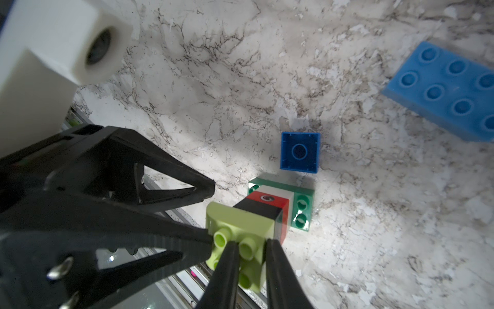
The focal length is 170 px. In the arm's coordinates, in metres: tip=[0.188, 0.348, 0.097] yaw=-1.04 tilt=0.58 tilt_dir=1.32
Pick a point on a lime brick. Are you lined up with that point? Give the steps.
Lime brick: pixel (240, 222)
Where the gripper would land: (287, 200)
Offset right in the picture: about -0.005 m
Offset up in the picture: about 0.015 m (measured in the arm's xy plane; from this camera angle, the point appears below the landing spot)
Picture right, in the arm's axes = (cos(yaw), sin(yaw)) = (cos(-1.04), sin(-1.04)) = (0.506, -0.862)
Picture up, in the arm's axes = (-sin(yaw), cos(yaw)) = (0.862, 0.506)
Move = offset right * picture right + offset up * picture up = -0.005 * (0.506, -0.862) + 0.015 * (0.862, 0.506) = (0.010, 0.012) m
Target = tip + move = (0.188, 0.348) + (0.010, 0.012) = (0.198, 0.360) m
Distance to move = sqrt(0.010^2 + 0.012^2) = 0.016 m
Lined up (within 0.02 m)? 0.016 < 0.02, so yes
